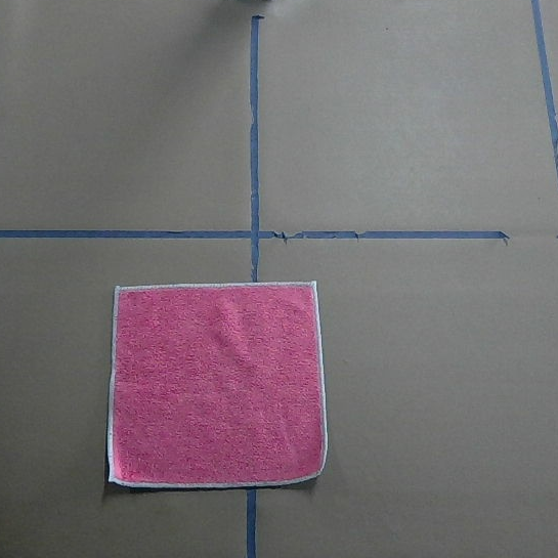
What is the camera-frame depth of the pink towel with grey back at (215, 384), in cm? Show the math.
True size ≈ 23.9 cm
Edge pixels: (212, 284), (218, 485)
Size in pixels = sqrt((218 - 212)^2 + (485 - 284)^2) = 201 px
Focal length ≈ 720 px
Distance = focal length * true size / size in pixels = 720 * 23.9 / 201 = 85.6 cm
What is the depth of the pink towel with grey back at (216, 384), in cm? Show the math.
True size ≈ 24.7 cm
Edge pixels: (109, 386), (323, 381)
Size in pixels = sqrt((323 - 109)^2 + (386 - 381)^2) = 214 px
Distance = focal length * true size / size in pixels = 720 * 24.7 / 214 = 83.1 cm
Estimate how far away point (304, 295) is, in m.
0.868
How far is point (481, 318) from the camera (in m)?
0.861
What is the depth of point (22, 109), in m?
0.959
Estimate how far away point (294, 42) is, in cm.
100.5
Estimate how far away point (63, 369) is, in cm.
83.0
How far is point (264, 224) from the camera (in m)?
0.901
